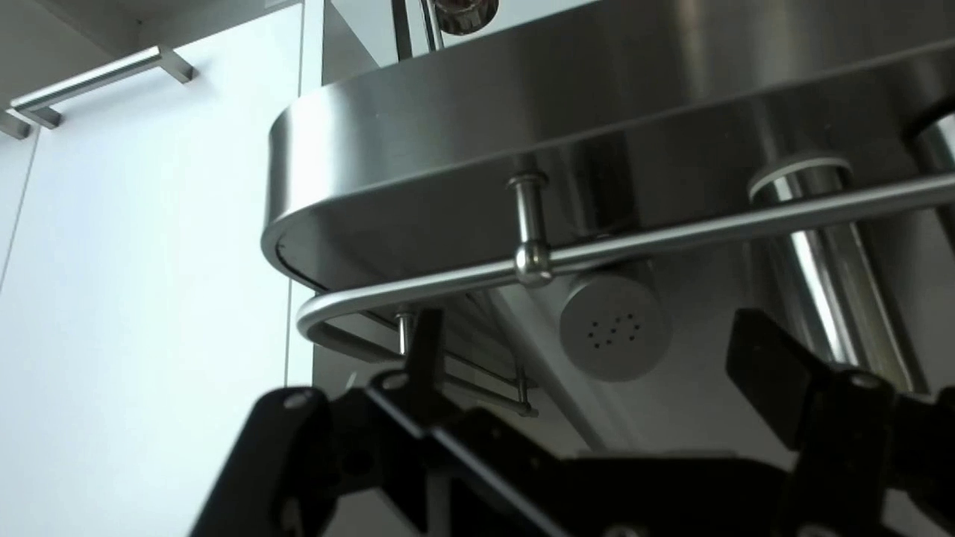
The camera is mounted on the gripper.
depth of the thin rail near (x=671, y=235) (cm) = 16.3
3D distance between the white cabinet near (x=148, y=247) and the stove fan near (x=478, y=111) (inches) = 15.0
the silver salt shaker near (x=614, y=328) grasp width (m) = 0.035
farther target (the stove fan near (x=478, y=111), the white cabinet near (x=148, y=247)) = white cabinet
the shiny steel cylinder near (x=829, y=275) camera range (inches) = 7.0
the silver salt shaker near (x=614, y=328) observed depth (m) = 0.176
